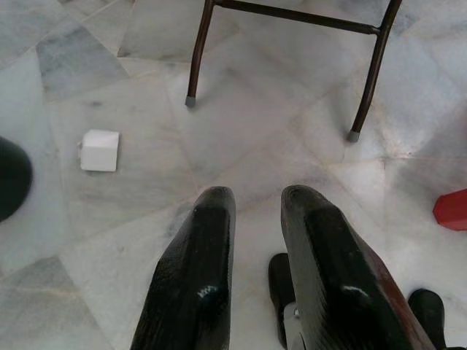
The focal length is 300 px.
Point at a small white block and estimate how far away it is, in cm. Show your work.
Location: (98, 150)
Edge pixels: (96, 171), (101, 129)
Apparent span = √((101 - 96)² + (171 - 129)²) = 42 px
True span ≈ 10.6 cm
Depth = focal length × true span / apparent span = 300 × 10.6 / 42 = 75.7 cm
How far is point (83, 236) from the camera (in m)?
0.705
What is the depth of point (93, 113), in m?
0.780
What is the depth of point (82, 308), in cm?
67.0
